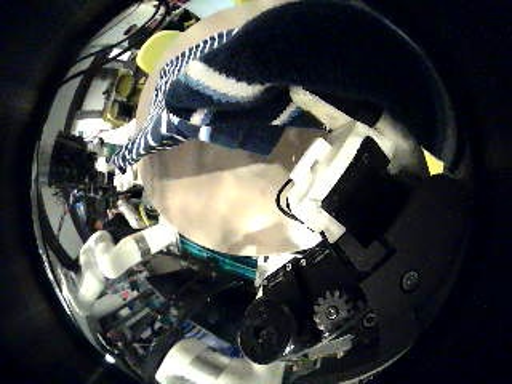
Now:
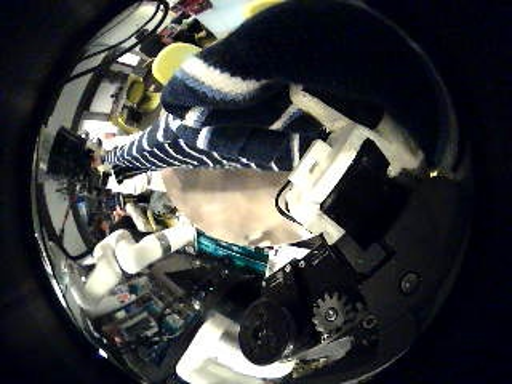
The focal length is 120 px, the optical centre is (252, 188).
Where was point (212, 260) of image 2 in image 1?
[198, 261]
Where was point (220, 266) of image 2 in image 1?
[205, 269]
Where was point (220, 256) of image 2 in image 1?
[204, 258]
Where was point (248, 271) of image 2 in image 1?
[234, 276]
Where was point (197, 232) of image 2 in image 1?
[178, 233]
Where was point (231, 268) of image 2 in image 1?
[217, 271]
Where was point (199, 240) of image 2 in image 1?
[182, 241]
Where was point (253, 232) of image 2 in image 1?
[233, 238]
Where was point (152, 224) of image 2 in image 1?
[145, 220]
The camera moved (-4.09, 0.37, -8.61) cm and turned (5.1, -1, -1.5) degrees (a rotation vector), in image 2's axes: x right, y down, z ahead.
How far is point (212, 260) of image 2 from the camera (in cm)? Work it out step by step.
Match in image 1: (198, 261)
Lens distortion: too large to triangulate
Depth ≈ 47.4 cm
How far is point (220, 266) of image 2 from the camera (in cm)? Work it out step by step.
Match in image 1: (205, 269)
Lens distortion: too large to triangulate
Depth ≈ 41.7 cm
